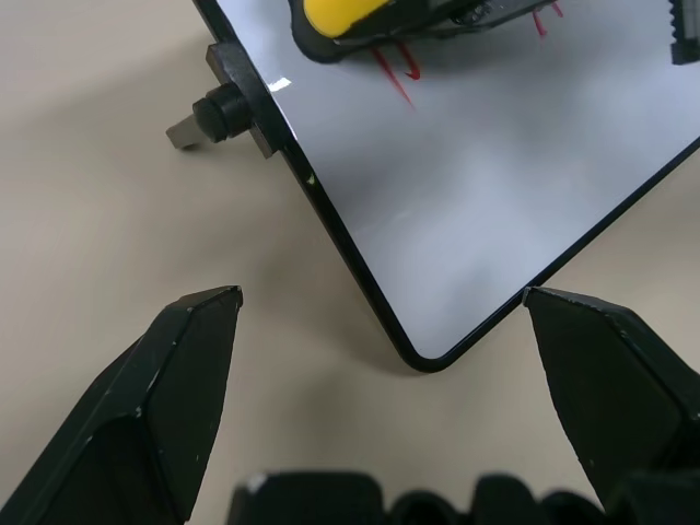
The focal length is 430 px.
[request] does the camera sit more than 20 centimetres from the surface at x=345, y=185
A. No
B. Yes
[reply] A
